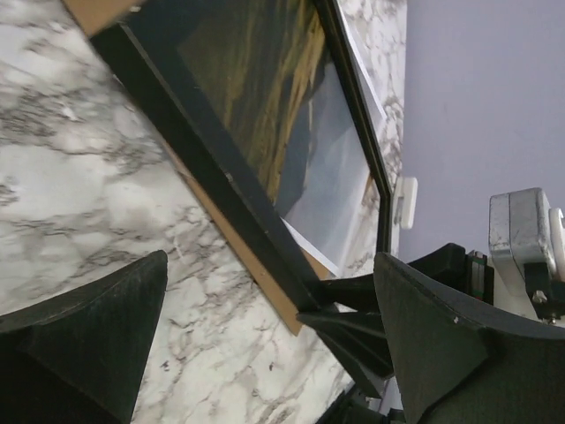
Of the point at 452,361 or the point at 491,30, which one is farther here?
the point at 491,30

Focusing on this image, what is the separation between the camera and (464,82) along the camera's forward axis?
0.67m

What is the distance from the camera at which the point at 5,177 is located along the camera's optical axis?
0.18 meters

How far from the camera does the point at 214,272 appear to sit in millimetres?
311

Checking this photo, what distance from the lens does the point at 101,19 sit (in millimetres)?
209

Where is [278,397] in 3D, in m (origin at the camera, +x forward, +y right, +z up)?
(0.412, -0.008, -0.216)

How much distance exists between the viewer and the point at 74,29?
0.660 ft

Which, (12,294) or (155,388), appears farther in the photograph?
(155,388)

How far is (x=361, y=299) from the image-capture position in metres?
0.26

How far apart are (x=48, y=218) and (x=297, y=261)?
0.15 m

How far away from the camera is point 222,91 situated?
0.967ft

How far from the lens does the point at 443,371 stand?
0.09 meters

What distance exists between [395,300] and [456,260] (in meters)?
0.11

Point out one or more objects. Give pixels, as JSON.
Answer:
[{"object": "black rail", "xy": [203, 159]}]

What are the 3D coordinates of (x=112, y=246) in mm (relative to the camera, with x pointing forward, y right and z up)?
(231, -116, -21)

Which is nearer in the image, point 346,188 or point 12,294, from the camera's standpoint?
point 12,294

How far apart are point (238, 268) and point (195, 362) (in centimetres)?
9.1

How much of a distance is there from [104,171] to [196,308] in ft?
0.45
